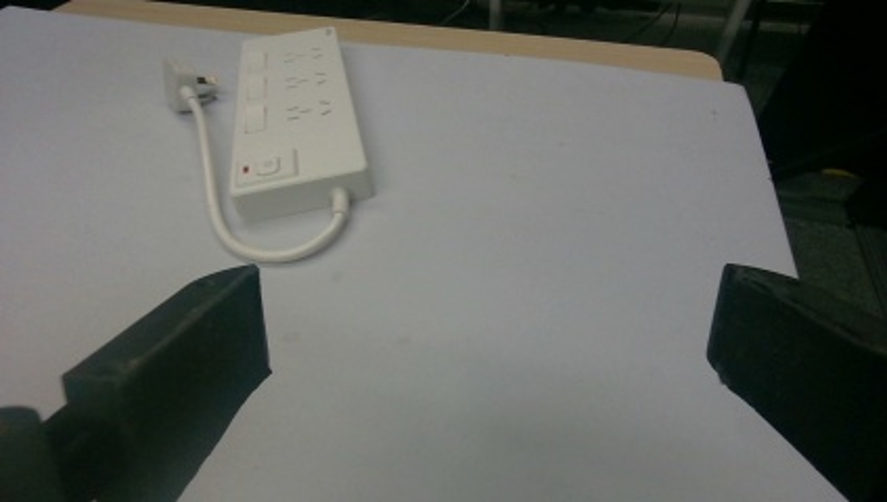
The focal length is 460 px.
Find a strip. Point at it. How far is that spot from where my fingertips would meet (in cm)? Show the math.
Where the fingertips would meet: pixel (478, 277), depth ~ 11.2 cm
Strip: pixel (296, 120), depth ~ 32.0 cm
Forward = object depth - fingertip depth = 32.0 - 11.2 = 20.8 cm
Right of the fingertips ~ -11.2 cm
Down from the fingertips ~ -9.8 cm
Distance = sqrt(forward**2 + right**2 + down**2) = sqrt(20.8**2 + (-11.2)**2 + (-9.8)**2) = 25.6 cm
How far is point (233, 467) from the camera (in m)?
0.195
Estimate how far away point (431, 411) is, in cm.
20.8
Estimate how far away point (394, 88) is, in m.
0.388
